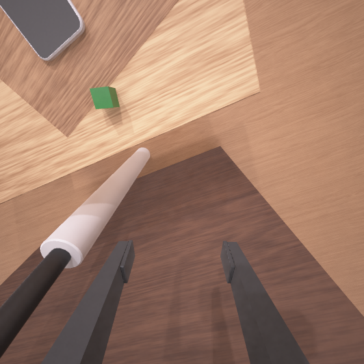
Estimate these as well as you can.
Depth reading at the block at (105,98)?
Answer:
approx. 8.7 inches
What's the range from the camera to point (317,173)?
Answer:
approx. 43.8 inches
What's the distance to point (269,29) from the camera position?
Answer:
approx. 31.3 inches
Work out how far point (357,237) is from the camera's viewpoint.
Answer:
approx. 53.1 inches
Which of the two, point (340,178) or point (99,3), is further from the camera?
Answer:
point (340,178)
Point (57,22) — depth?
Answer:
approx. 7.9 inches
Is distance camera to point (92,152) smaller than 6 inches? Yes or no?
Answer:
no
